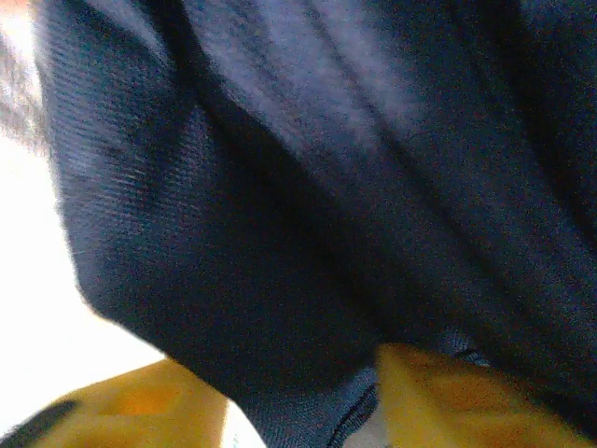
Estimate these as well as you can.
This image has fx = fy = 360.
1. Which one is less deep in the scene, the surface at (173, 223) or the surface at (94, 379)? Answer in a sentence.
Between the surface at (173, 223) and the surface at (94, 379), the lens is nearest to the surface at (173, 223).
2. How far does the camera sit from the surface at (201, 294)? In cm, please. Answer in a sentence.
The z-distance from the camera to the surface at (201, 294) is 7.6 cm.
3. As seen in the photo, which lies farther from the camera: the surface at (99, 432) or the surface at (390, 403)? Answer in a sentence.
Between the surface at (99, 432) and the surface at (390, 403), the more distant from the lens is the surface at (390, 403).
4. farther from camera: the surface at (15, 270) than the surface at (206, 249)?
yes
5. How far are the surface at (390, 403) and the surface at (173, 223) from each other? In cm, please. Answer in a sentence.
A straight line from the surface at (390, 403) to the surface at (173, 223) would be 6.0 cm long.
